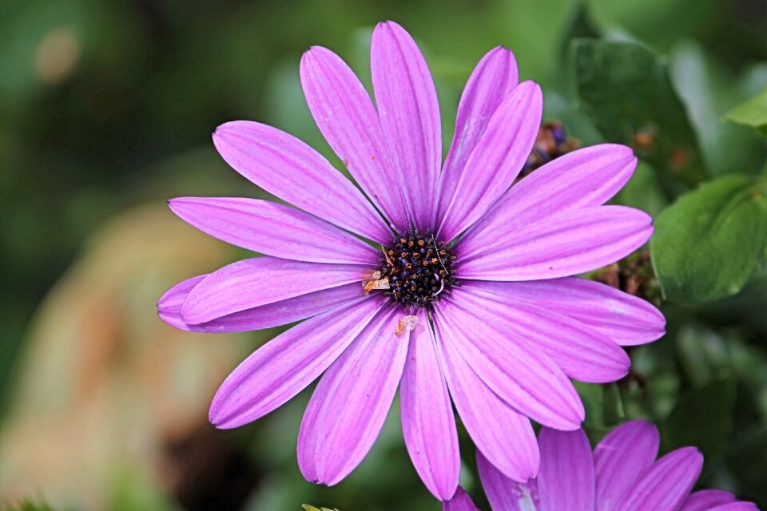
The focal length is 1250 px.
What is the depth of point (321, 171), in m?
0.160
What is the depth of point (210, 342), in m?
0.248
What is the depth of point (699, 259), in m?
0.167
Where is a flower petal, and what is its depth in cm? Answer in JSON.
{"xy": [273, 229], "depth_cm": 15.7}
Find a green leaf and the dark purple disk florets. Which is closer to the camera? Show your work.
Green leaf: at (636, 106), depth ≈ 19.3 cm
Dark purple disk florets: at (417, 270), depth ≈ 17.1 cm
Comparison: 17.1 < 19.3
Closer to the camera: dark purple disk florets
